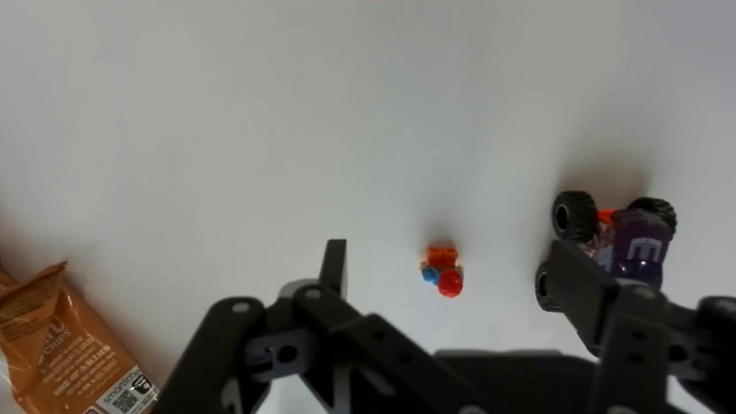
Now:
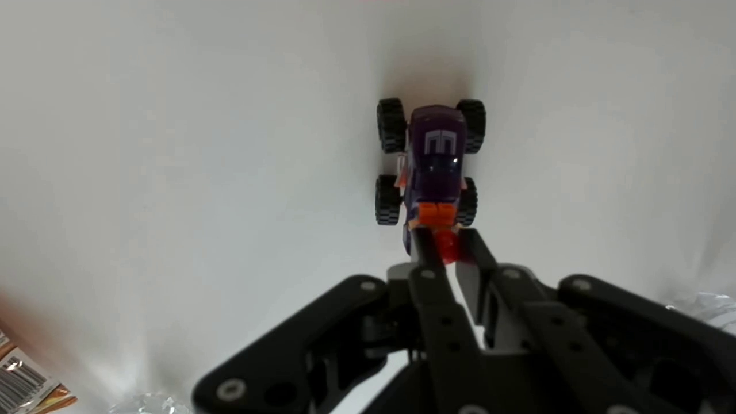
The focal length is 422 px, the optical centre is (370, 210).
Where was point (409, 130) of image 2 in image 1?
[607, 229]
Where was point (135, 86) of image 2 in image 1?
[321, 159]
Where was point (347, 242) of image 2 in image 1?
[497, 321]
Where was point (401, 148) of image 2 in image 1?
[587, 239]
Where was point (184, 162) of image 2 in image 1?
[354, 233]
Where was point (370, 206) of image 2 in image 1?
[530, 290]
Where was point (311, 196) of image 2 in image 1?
[471, 275]
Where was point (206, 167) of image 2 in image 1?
[374, 240]
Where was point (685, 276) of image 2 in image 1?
out of view
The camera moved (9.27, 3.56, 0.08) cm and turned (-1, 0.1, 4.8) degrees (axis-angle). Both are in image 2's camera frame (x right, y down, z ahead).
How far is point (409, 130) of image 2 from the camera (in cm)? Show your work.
Match in image 1: (607, 229)
Lens distortion: small
With the camera's turn undone = (607, 229) rotated by (1, -0.1, -4.8) degrees = (606, 202)
Shift in x = 606 - 409 = 197 px
Pixels from centre = 606 - 370 = 236 px
Depth = (focal length * move right - pixels from centre * move ahead) / shift = (422 * 9.27 - 236 * 0.08) / 197 = (3911.94 - 18.88) / 197 = 3893.06 / 197 = 19.8 cm
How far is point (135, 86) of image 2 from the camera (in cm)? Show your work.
Match in image 1: (321, 159)
Lens distortion: small
With the camera's turn undone = (321, 159) rotated by (1, -0.1, -4.8) degrees = (316, 156)
Shift in x = 316 - 135 = 181 px
Pixels from centre = 316 - 370 = -54 px
Depth = (focal length * move right - pixels from centre * move ahead) / shift = (422 * 9.27 - (-54) * 0.08) / 181 = (3911.94 - (-4.32)) / 181 = 3916.26 / 181 = 21.6 cm
